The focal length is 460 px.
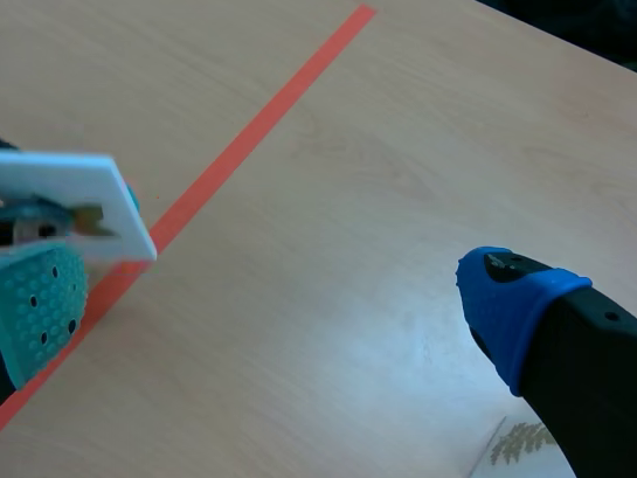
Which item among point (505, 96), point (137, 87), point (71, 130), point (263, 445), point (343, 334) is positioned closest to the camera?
point (263, 445)

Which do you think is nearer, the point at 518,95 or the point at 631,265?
the point at 631,265

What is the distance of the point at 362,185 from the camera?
15.86 inches

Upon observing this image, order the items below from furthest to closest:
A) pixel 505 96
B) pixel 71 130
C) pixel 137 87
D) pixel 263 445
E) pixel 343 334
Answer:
1. pixel 505 96
2. pixel 137 87
3. pixel 71 130
4. pixel 343 334
5. pixel 263 445

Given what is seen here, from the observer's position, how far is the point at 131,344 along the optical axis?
0.314 metres

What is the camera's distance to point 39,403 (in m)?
0.288

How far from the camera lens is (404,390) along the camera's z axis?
323mm

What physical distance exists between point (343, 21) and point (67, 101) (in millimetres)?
294

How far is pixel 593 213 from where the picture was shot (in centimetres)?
41.8

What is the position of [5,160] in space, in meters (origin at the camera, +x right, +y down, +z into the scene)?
(-0.136, -0.034, 0.197)

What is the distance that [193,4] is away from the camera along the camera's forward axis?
0.492m

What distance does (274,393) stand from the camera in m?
0.311

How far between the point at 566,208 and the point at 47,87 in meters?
0.486

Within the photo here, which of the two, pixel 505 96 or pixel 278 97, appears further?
pixel 505 96

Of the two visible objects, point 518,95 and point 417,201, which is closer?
point 417,201

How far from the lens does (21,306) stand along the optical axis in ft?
0.290

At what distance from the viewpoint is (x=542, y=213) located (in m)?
0.411

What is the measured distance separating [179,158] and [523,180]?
0.312 m

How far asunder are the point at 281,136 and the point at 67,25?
0.250 meters

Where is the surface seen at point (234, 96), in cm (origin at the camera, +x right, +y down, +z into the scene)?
(-8.0, -13.5, 43.5)

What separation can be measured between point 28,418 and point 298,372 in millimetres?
176

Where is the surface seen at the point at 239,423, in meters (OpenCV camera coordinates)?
(-0.053, 0.123, 0.299)

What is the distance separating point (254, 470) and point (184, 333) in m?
0.104
